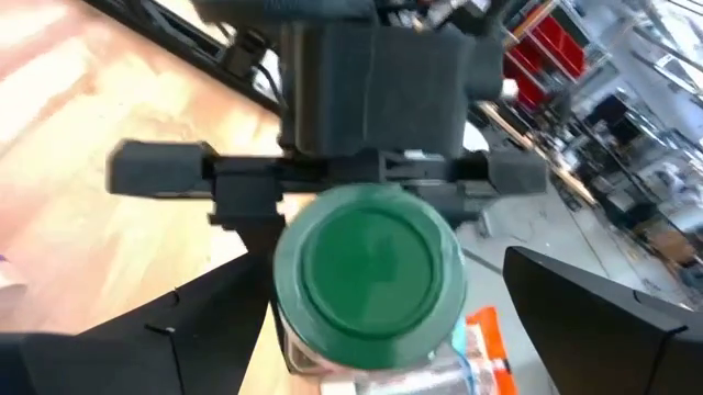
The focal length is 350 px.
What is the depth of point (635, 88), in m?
4.44
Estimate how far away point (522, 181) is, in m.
0.15
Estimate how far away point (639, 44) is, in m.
4.31
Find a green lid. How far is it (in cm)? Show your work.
Position in the image: (368, 263)
Edges: (274, 279), (465, 274)
Size in the image = √((465 - 274)² + (279 - 274)²) = 191 px
Physical size ≈ 4.3 cm
Depth = focal length × physical size / size in the image = 350 × 4.3 / 191 = 7.9 cm
